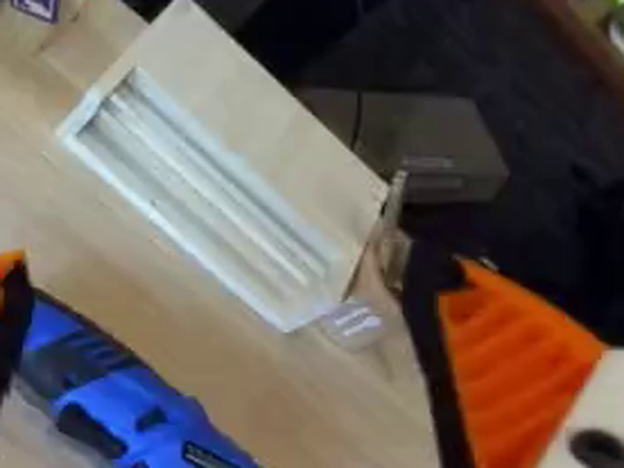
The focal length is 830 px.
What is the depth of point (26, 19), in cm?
47.2
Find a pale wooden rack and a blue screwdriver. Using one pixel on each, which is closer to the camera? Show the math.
Pale wooden rack: at (231, 166), depth ≈ 47.7 cm
Blue screwdriver: at (161, 437), depth ≈ 38.2 cm
Comparison: 38.2 < 47.7
Answer: blue screwdriver
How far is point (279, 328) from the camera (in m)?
0.506
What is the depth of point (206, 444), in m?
0.387
